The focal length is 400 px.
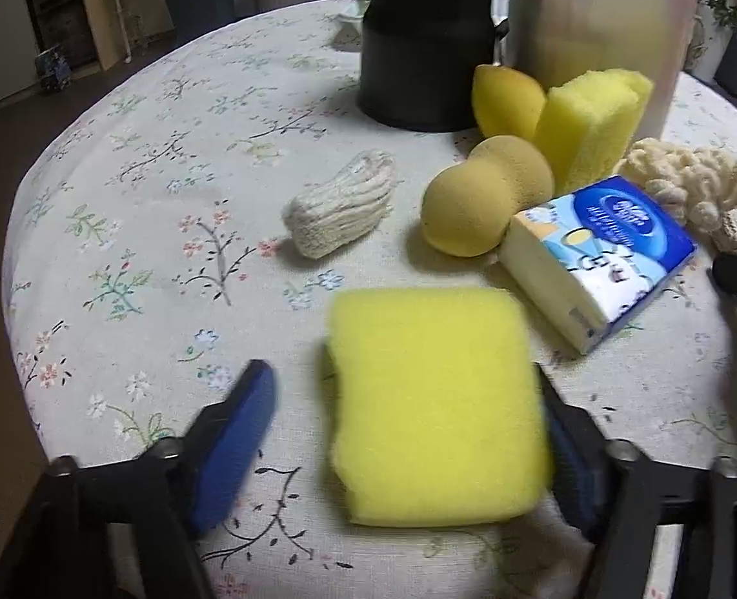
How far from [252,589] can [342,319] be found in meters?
0.08

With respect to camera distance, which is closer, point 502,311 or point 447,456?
point 447,456

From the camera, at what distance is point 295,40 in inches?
12.57

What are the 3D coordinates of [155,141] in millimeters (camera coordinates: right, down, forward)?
(-141, -99, 219)

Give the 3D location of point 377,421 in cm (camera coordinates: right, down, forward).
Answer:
(0.2, 2.9, 9.3)

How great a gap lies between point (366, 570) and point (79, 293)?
0.530 ft

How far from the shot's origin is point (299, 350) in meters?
0.13

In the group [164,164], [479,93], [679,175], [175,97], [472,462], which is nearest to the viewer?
[472,462]

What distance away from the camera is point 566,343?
5.12 inches

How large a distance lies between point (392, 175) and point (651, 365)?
5.09 inches

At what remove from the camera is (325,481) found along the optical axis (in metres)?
0.11

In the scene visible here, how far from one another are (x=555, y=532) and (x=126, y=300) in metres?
0.18

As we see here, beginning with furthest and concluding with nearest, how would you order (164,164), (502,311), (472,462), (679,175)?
1. (164,164)
2. (679,175)
3. (502,311)
4. (472,462)

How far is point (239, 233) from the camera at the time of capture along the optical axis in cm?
16.6

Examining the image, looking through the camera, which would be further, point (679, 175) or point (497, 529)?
point (679, 175)

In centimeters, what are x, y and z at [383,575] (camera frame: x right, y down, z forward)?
(0.3, 7.5, 9.0)

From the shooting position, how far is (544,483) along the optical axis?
8.2 cm

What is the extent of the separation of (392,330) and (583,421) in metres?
0.06

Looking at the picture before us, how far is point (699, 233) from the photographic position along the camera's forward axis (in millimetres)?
160

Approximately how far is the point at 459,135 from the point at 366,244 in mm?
100

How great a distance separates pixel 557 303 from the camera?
0.13 metres

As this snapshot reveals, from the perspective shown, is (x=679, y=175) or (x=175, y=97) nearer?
(x=679, y=175)

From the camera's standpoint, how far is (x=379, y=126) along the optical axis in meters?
0.22
